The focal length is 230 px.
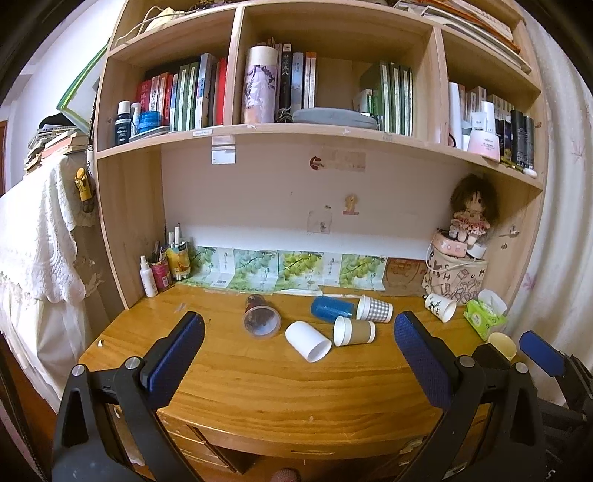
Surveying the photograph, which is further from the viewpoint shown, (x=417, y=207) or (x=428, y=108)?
(x=417, y=207)

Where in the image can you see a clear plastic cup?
(260,319)

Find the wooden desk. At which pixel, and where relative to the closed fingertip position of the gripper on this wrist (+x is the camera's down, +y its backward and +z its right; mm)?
[259,386], offset (230, -247, -70)

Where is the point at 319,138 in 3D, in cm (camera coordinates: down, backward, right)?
(-32.0, -60.5, 6.6)

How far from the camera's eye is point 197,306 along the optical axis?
598 millimetres

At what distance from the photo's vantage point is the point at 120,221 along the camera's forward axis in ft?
1.616

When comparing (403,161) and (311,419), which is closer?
(311,419)

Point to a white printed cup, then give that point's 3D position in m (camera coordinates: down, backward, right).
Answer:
(440, 306), at (0.165, -0.542, 0.411)

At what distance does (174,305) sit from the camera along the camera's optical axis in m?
0.590

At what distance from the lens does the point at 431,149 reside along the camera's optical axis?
32.5cm

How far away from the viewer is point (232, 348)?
0.467 m

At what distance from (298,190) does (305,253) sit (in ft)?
0.676

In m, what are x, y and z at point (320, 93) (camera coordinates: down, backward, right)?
(-0.454, -0.552, 0.071)

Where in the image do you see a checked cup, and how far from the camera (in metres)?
(374, 309), 0.542 metres

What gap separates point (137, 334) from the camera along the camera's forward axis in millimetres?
451

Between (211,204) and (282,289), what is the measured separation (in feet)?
1.188

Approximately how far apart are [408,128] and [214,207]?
2.023ft

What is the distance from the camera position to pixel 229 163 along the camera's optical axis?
0.649 m

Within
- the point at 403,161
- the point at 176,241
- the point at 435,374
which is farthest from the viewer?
the point at 176,241

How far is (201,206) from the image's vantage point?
707 millimetres

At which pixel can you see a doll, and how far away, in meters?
[470, 224], 0.548 meters

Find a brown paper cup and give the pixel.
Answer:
(354,331)

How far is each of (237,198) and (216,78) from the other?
377 millimetres
